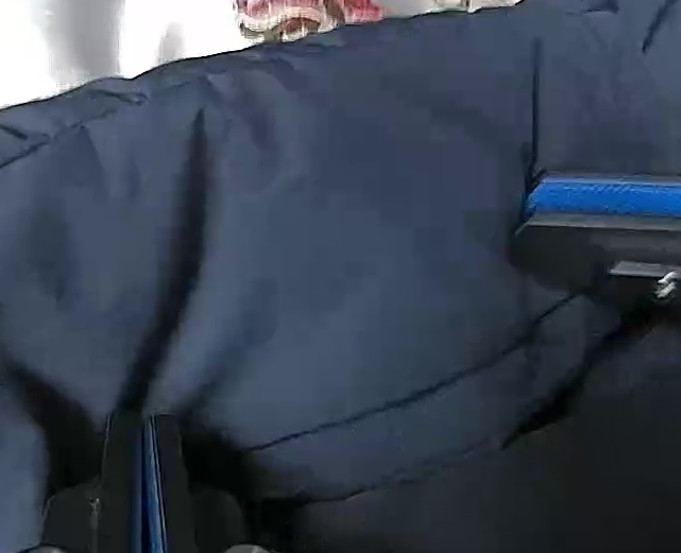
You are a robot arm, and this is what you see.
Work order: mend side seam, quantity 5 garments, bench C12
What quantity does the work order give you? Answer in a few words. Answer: 5 garments
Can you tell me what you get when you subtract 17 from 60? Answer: Subtracting 17 from 60 gives 43.
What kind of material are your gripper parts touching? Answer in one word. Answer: Fabric
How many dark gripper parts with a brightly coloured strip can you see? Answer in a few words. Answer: Two of them
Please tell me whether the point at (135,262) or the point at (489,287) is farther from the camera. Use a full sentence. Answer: Of the point at (135,262) and the point at (489,287), the more distant from the viewpoint is the point at (489,287).
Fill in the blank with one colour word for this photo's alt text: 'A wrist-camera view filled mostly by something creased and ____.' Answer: Navy
